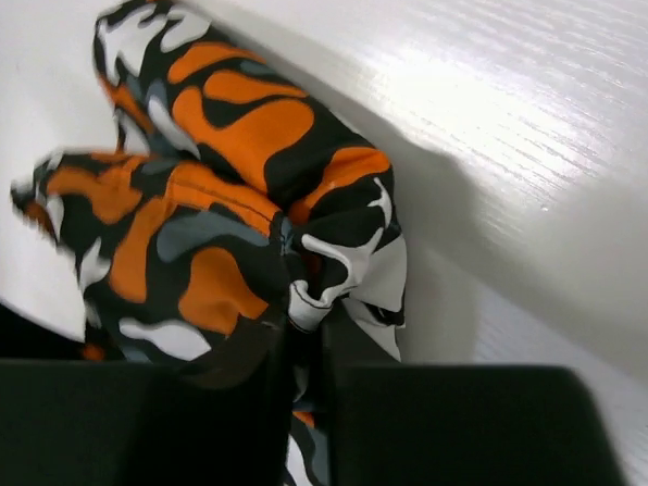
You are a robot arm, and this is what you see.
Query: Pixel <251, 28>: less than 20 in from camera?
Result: Yes.
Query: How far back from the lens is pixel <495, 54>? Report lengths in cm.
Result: 14.1 cm.
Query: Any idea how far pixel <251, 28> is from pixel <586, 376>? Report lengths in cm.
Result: 20.5 cm.
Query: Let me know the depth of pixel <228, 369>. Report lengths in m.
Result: 0.075 m.
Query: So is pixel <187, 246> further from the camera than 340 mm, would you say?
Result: No.
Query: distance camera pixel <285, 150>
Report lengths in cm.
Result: 14.6 cm.
